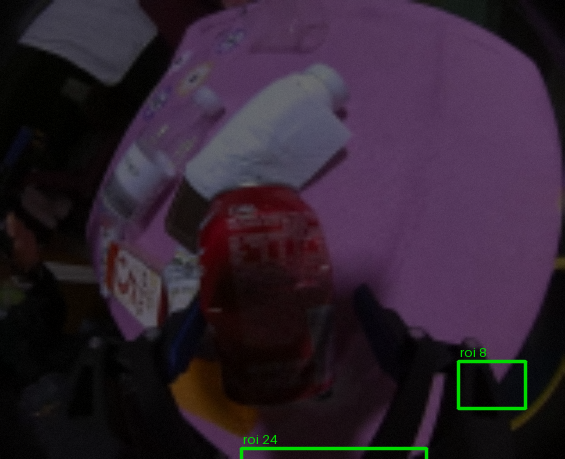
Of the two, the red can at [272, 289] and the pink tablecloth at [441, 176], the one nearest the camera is the red can.
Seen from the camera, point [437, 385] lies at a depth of 9 cm.
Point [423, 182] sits 11 cm from the camera.
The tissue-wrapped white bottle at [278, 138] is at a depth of 12 cm.
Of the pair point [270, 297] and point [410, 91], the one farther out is point [410, 91].
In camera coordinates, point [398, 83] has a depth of 12 cm.
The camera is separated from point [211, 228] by 9 cm.
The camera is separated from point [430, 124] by 11 cm.
